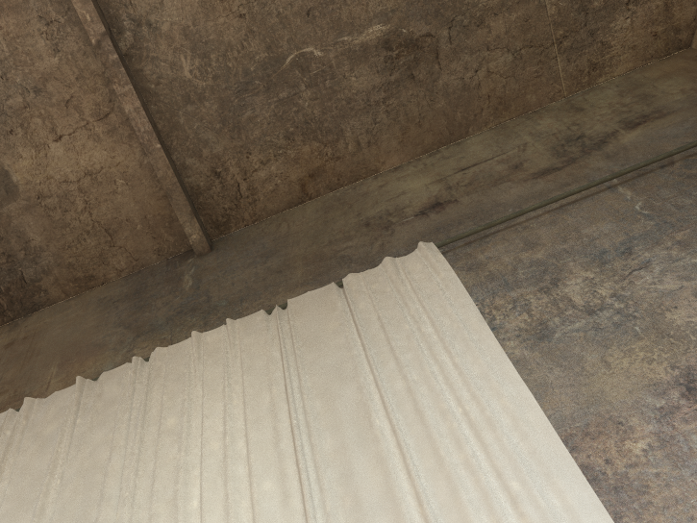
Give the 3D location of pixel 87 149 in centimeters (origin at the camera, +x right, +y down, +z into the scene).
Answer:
(-307, -130, 1017)

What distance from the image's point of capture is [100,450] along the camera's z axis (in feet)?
22.3

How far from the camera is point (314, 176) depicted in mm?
10693

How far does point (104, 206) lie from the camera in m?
10.4

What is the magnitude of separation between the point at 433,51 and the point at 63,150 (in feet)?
14.6

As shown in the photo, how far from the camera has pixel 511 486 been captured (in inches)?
188

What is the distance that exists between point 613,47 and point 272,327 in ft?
18.8

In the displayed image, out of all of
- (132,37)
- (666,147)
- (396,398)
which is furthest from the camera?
(132,37)

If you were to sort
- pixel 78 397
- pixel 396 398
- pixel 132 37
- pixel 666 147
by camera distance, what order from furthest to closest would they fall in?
1. pixel 132 37
2. pixel 666 147
3. pixel 78 397
4. pixel 396 398

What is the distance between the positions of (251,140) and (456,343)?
4935 mm

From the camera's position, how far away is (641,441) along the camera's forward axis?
4998mm

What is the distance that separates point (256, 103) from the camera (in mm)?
10275

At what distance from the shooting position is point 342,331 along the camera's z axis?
7.17m

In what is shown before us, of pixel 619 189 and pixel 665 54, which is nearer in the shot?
pixel 619 189

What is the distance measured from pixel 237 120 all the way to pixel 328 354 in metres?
4.33

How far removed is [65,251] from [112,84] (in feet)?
7.00

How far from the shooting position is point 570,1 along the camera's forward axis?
34.1 ft

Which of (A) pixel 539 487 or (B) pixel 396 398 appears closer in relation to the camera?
(A) pixel 539 487

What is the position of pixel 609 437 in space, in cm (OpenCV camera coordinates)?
(161, 108, 512)

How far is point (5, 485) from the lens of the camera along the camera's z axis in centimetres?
687

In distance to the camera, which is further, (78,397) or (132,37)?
(132,37)

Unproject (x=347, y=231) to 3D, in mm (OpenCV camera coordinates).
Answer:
(-12, -323, 9511)

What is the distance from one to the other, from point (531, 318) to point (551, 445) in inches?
68.6
